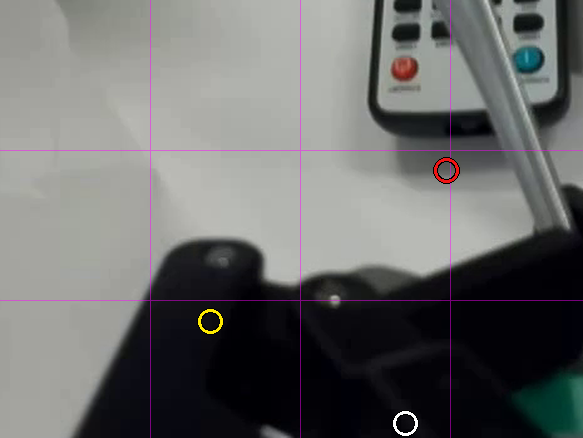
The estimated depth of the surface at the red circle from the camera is 23.4 centimeters.
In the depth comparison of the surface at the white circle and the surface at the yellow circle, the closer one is the surface at the white circle.
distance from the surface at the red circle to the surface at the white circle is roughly 15.2 centimeters
